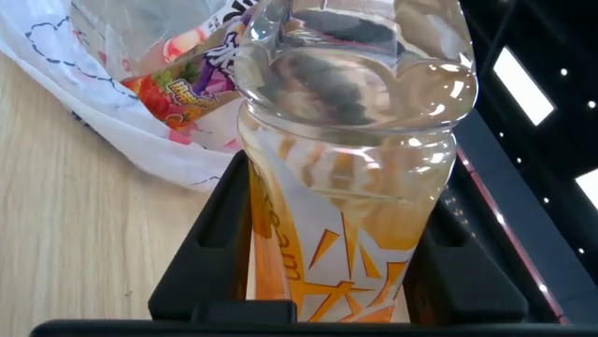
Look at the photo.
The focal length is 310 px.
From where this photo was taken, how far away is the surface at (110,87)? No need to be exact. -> 20 cm
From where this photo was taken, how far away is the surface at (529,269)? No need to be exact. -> 184 cm
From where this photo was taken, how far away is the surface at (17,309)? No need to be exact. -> 14 cm
